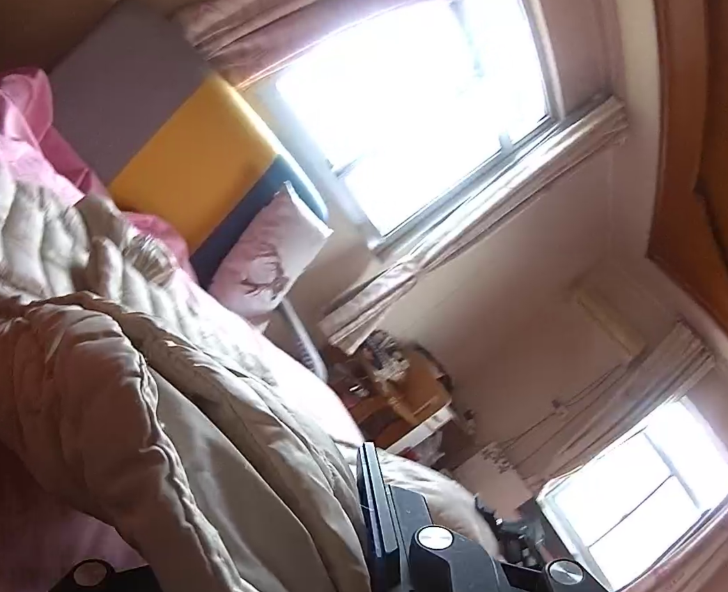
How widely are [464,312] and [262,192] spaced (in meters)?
2.01

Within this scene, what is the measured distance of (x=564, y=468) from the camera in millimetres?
3021

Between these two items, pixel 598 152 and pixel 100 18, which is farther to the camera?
pixel 598 152

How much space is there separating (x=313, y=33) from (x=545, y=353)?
3178mm

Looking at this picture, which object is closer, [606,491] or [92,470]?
[92,470]

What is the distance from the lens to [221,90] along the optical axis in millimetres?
1203

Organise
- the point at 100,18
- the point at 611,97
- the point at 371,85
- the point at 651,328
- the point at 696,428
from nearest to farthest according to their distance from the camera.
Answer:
the point at 100,18
the point at 371,85
the point at 611,97
the point at 696,428
the point at 651,328

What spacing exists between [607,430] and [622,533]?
2.928 feet

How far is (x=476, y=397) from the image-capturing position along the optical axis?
3.64m

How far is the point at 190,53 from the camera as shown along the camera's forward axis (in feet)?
3.60

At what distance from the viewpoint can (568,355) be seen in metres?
3.45

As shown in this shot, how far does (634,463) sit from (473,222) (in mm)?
2518

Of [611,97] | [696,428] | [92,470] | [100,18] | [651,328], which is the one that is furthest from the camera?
[651,328]

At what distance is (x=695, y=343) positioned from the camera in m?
2.75

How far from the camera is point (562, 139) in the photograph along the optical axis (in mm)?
2235

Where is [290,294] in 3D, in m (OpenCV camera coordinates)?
(-0.368, -0.010, 2.142)

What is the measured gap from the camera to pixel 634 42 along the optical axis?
1.79 m

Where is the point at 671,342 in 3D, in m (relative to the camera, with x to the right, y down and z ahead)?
(2.558, 0.289, 2.904)

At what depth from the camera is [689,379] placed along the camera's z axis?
2678mm

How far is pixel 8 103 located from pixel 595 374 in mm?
3904

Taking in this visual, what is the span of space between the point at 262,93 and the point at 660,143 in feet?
7.76

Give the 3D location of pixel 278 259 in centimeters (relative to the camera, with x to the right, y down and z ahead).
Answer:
(-29.1, -12.7, 146.0)

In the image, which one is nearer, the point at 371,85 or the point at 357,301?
the point at 371,85
